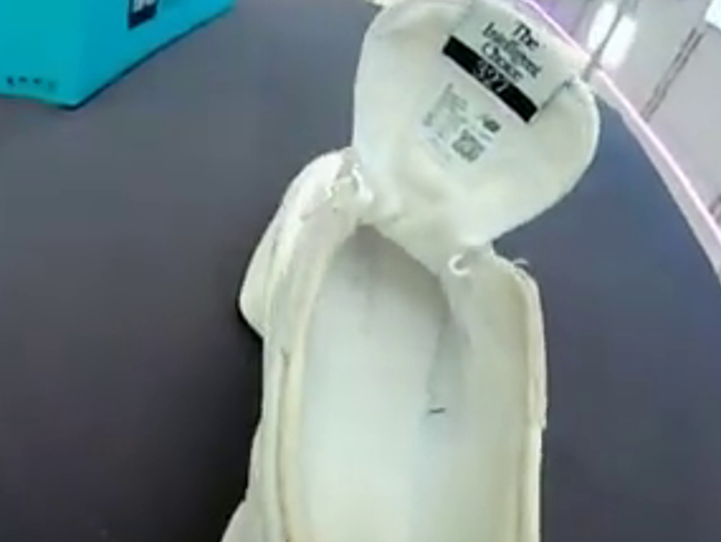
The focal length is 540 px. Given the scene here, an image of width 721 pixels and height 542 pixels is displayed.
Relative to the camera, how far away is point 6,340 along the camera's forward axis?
0.204 metres

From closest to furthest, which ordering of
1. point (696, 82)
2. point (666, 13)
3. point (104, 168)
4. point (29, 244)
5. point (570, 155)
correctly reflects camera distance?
point (570, 155) < point (29, 244) < point (104, 168) < point (696, 82) < point (666, 13)

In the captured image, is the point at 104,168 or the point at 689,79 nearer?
the point at 104,168

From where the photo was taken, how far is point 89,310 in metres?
0.231

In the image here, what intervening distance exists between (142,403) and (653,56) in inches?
206.43

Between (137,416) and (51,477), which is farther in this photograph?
(137,416)

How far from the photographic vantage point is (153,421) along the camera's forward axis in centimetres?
20.0

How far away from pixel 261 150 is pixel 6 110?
20.9cm

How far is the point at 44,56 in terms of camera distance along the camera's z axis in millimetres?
330

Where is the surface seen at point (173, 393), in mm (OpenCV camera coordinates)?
(-80, 50, 213)

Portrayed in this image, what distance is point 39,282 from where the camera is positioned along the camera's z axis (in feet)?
0.763

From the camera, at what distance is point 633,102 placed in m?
4.344

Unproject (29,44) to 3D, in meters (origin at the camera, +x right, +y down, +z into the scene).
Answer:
(-0.242, -0.184, 0.322)

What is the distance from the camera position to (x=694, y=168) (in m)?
3.521

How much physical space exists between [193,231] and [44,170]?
0.116m

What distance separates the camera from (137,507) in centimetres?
17.2

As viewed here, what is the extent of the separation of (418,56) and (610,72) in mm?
5601

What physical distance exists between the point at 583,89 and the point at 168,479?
195 millimetres

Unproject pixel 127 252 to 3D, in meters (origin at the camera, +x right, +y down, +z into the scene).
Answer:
(-0.122, -0.014, 0.265)

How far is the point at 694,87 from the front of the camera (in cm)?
360.0

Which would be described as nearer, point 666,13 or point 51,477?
point 51,477

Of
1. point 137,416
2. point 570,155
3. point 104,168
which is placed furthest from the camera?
point 104,168
